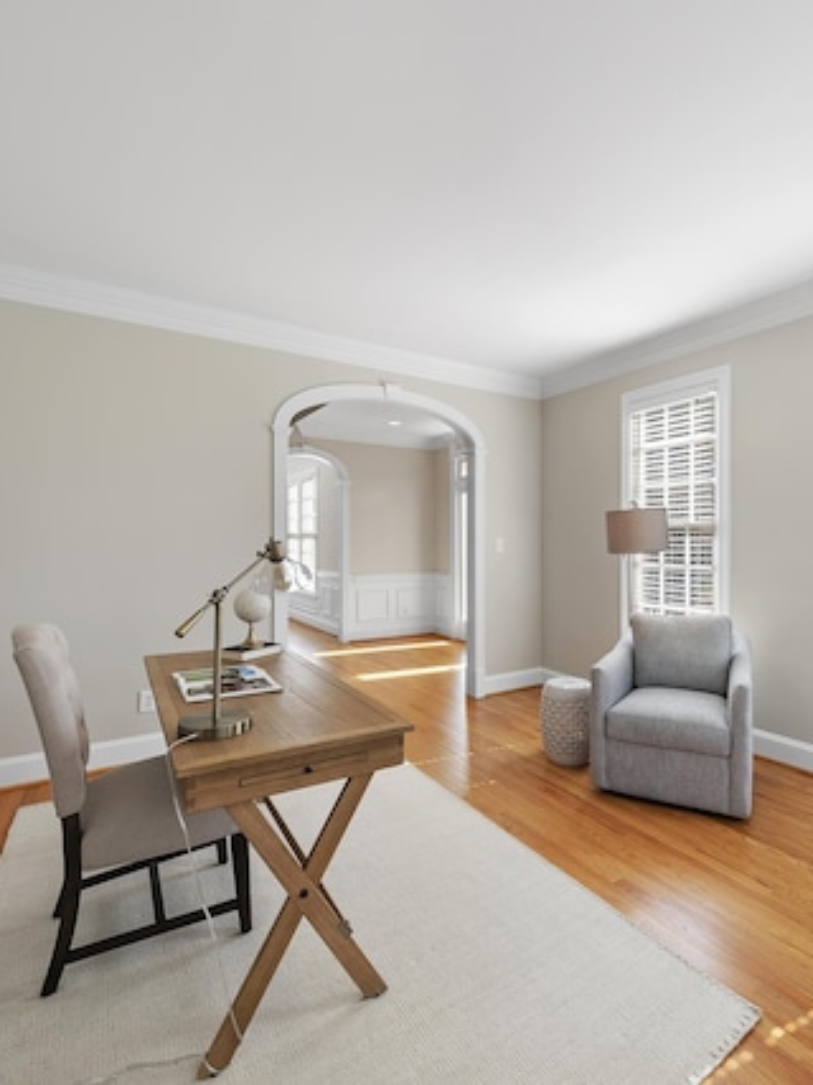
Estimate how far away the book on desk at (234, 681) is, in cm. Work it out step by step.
Opposite edges: (177, 688), (273, 677)
True size: about 32.9 cm
Size in pixels = sqrt((273 - 177)^2 + (688 - 677)^2) = 97 px
Focal length: about 600 px
Depth = focal length * true size / size in pixels = 600 * 32.9 / 97 = 203.5 cm
